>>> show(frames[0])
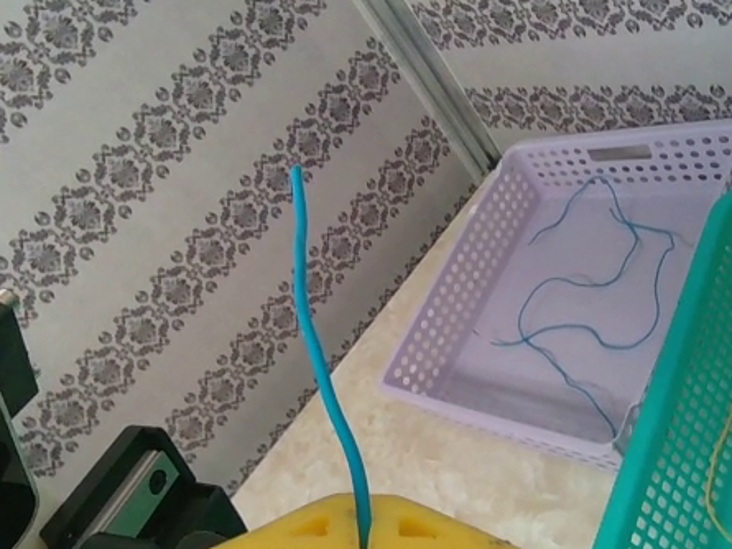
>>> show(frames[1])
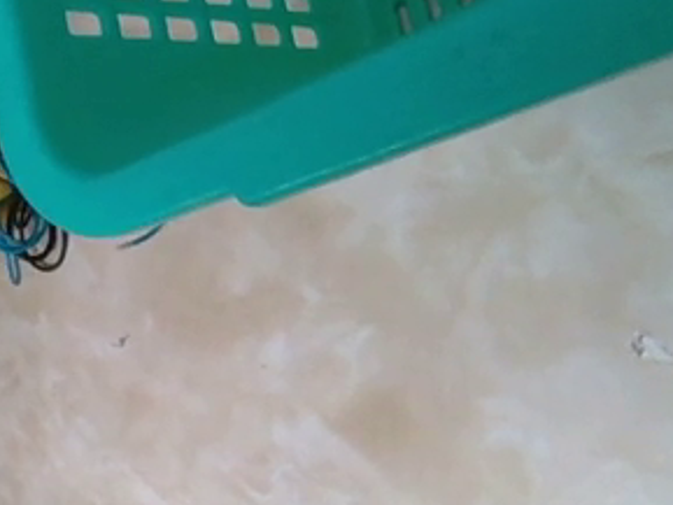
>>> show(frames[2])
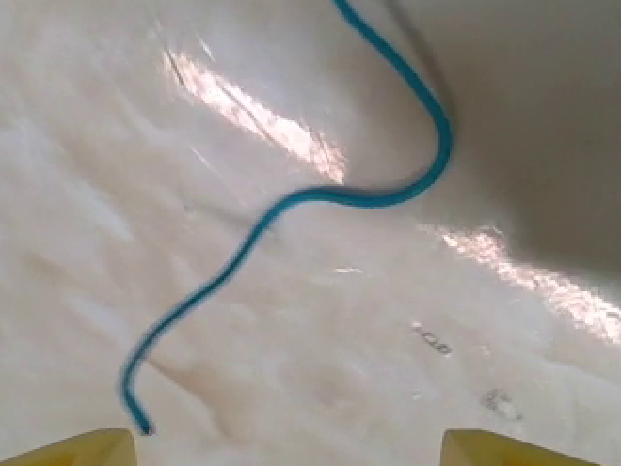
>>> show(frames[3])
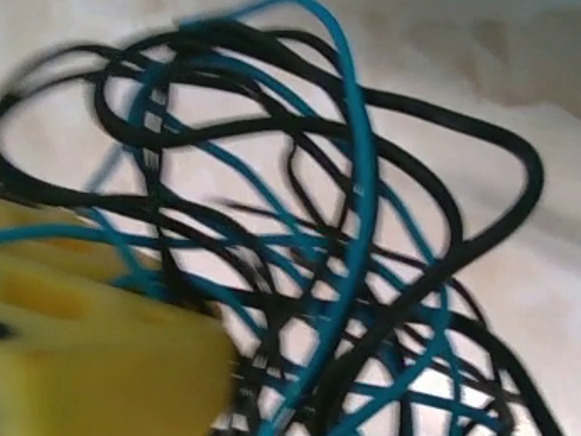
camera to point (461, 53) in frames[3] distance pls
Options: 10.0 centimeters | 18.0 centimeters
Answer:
18.0 centimeters
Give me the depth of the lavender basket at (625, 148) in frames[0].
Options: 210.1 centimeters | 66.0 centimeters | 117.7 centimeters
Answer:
66.0 centimeters
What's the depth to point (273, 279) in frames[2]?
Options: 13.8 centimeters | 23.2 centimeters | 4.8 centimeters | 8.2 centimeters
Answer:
13.8 centimeters
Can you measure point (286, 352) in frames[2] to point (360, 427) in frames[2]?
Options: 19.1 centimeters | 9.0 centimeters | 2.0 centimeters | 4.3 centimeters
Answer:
2.0 centimeters
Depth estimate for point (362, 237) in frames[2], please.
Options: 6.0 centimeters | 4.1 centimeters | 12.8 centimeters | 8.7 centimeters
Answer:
12.8 centimeters
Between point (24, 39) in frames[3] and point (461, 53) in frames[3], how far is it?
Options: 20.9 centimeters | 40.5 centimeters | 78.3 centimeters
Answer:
20.9 centimeters
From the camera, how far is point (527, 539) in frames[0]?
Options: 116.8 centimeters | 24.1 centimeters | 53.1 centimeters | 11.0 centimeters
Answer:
53.1 centimeters
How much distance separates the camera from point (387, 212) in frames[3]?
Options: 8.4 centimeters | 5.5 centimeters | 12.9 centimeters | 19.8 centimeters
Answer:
19.8 centimeters
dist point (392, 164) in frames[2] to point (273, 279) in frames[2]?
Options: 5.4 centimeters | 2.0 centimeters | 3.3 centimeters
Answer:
3.3 centimeters
